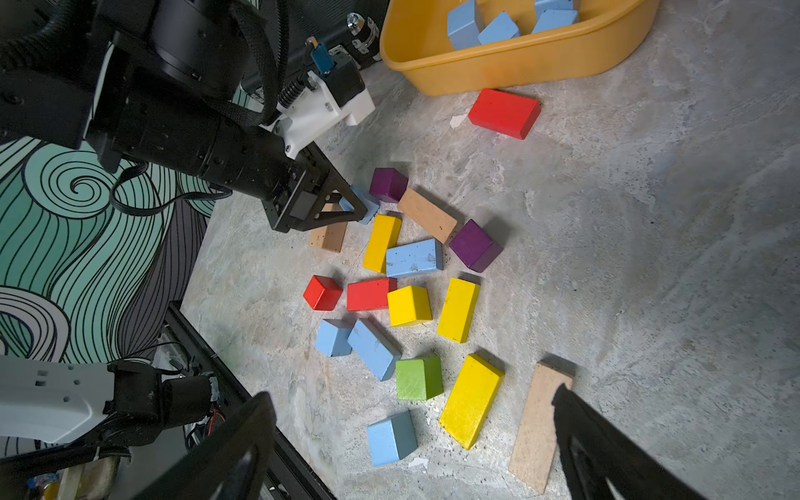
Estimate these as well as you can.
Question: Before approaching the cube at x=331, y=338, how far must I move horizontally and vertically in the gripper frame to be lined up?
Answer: left: 82 millimeters, down: 127 millimeters

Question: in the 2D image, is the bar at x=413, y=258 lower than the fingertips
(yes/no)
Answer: no

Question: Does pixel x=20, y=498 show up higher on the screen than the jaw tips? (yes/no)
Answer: no

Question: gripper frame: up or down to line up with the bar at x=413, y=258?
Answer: down

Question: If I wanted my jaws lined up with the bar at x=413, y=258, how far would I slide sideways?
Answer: right: 5 millimeters

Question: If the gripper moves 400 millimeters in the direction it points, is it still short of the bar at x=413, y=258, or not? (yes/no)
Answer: no

